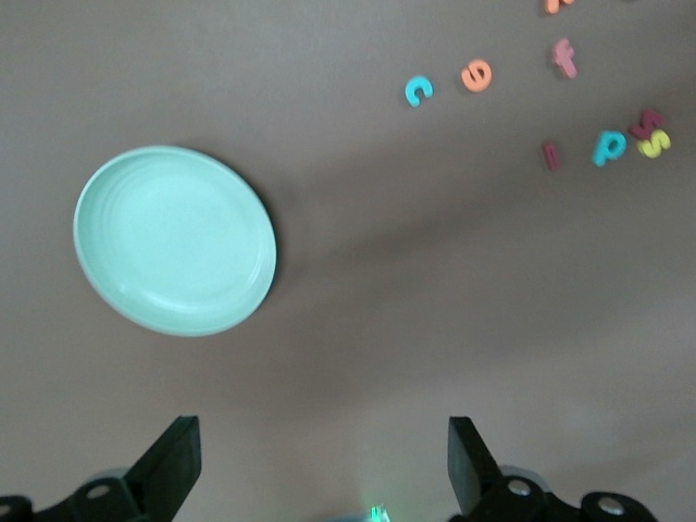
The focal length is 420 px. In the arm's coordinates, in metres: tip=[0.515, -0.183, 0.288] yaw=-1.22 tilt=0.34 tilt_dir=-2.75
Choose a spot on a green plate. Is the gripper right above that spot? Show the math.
Green plate: at (175, 239)
Spot straight below the gripper: (336, 208)
Error right in the picture: about -0.165 m
Error up in the picture: about -0.027 m
Picture right, in the arm's axes = (cos(yaw), sin(yaw)) = (cos(-1.22), sin(-1.22)) = (0.344, -0.939)
Picture up, in the arm's axes = (-sin(yaw), cos(yaw)) = (0.939, 0.344)
Move = error right * picture right + error up * picture up = -0.165 * (0.344, -0.939) + (-0.027) * (0.939, 0.344) = (-0.082, 0.146) m
Goal = tip + move = (0.515, -0.183) + (-0.082, 0.146) = (0.433, -0.037) m
Distance to move = sqrt((-0.082)^2 + 0.146^2) = 0.167 m
Lined up (within 0.02 m)? 0.167 >= 0.02, so no
